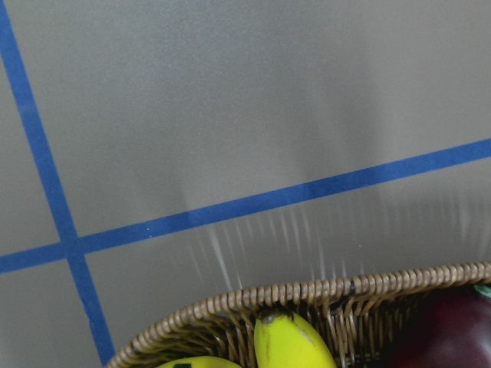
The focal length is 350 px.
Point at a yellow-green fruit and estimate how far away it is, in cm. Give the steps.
Position in the image: (287, 343)
Edges: (254, 339), (321, 339)
Size in pixels = 321 - 254 = 67 px
True size ≈ 3.0 cm
Distance = focal length × true size / size in pixels = 350 × 3.0 / 67 = 15.7 cm
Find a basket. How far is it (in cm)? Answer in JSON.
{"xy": [358, 313], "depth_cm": 19.0}
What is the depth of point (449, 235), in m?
0.20
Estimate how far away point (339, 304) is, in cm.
18.2
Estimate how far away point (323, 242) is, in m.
0.20
